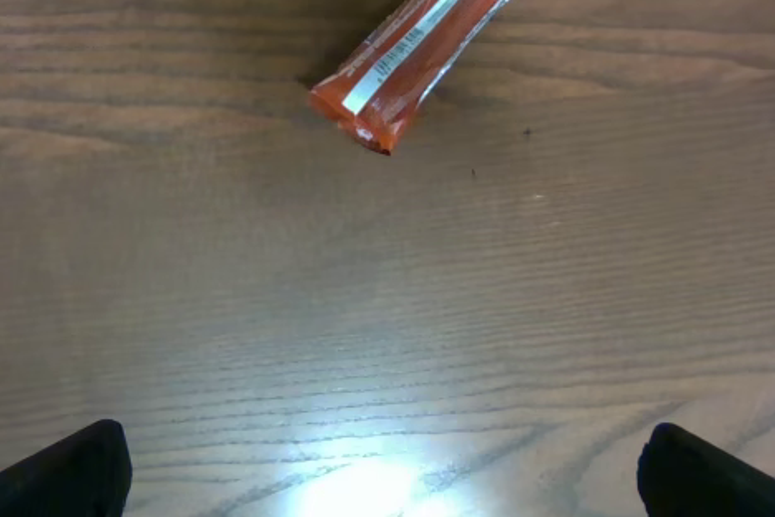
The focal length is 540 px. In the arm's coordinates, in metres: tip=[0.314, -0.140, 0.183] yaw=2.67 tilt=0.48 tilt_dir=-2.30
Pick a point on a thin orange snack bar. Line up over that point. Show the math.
Thin orange snack bar: pixel (368, 96)
Going straight down, the gripper lands at: (332, 329)
Gap right in the picture ≈ 0.016 m
Gap up in the picture ≈ 0.115 m
Picture right, in the arm's axes = (cos(yaw), sin(yaw)) = (cos(2.67), sin(2.67)) = (-0.891, 0.454)
Picture up, in the arm's axes = (-sin(yaw), cos(yaw)) = (-0.454, -0.891)
Move = gap right × picture right + gap up × picture up = 0.016 × (-0.891, 0.454) + 0.115 × (-0.454, -0.891) = (-0.066, -0.095) m
Target = tip + move = (0.314, -0.140) + (-0.066, -0.095) = (0.248, -0.235) m
Length of the move = √((-0.066)² + (-0.095)²) = 0.116 m
Lined up already (within 0.02 m)? 0.116 ≥ 0.02, so no
